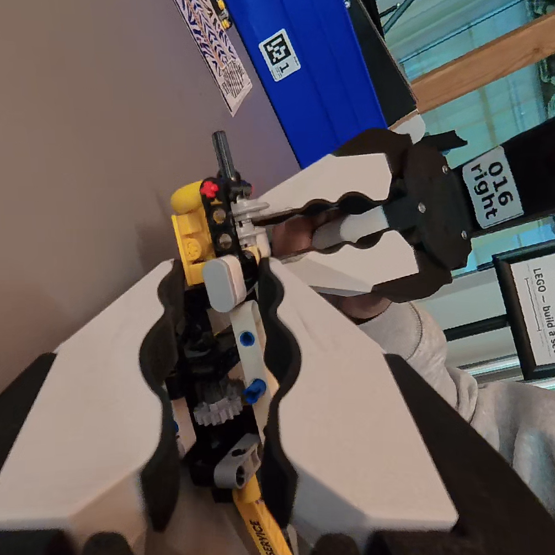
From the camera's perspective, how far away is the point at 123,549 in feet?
0.18

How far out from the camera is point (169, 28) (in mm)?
299

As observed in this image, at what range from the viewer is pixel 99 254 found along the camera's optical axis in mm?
158

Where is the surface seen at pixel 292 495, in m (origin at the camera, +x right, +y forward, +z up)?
(0.002, 0.070, -0.036)

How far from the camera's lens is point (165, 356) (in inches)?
3.89

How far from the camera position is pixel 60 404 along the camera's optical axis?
0.08 metres

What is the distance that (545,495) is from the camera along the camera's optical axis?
1.223ft

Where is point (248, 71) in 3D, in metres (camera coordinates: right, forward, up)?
(-0.036, 0.463, 0.204)

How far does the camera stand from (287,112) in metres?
0.52

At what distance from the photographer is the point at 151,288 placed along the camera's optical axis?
0.11m
